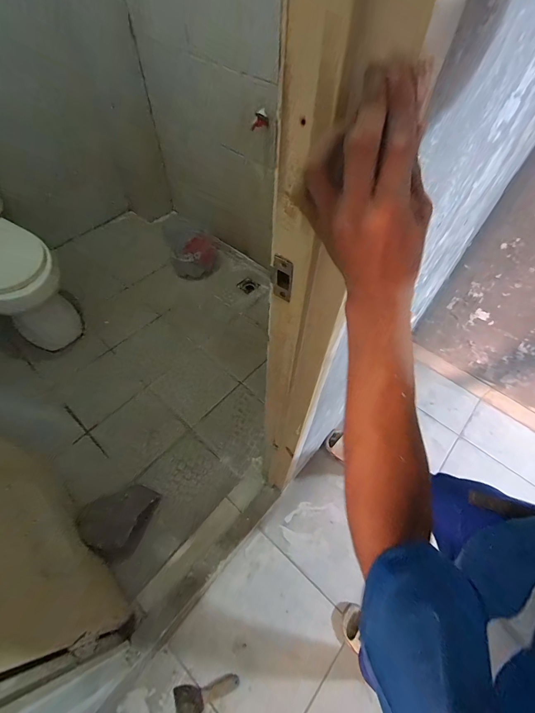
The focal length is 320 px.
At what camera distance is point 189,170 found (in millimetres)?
2032

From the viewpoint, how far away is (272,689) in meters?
0.956

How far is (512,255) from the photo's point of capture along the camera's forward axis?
1.005 metres

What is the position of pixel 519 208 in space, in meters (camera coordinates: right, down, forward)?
(0.729, -0.428, 0.919)

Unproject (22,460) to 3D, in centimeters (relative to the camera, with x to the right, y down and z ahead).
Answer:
(-93.2, 39.6, 121.3)

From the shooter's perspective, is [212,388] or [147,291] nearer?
[212,388]

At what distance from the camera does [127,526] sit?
1.152 m

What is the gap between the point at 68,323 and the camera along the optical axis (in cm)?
163.1

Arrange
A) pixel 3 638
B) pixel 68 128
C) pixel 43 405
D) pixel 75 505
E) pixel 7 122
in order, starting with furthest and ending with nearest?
pixel 68 128
pixel 7 122
pixel 43 405
pixel 75 505
pixel 3 638

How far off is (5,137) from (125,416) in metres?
1.581

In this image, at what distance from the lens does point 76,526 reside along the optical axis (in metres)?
1.073

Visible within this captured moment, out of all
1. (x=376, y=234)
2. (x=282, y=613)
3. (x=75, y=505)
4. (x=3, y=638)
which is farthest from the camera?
(x=75, y=505)

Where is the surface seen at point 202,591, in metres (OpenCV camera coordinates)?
(-0.198, 0.720, 0.973)

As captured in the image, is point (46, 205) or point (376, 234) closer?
point (376, 234)

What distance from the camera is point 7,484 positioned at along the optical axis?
110.6 cm

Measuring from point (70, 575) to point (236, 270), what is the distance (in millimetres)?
1556

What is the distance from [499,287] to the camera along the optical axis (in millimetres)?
1089

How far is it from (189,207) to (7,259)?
3.612ft

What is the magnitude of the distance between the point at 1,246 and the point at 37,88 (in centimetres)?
87.5

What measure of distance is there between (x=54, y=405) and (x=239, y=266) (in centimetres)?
120.4

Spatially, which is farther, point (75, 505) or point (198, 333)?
point (198, 333)

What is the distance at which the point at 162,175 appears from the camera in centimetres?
204.3

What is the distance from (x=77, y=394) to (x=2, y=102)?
1.527 meters
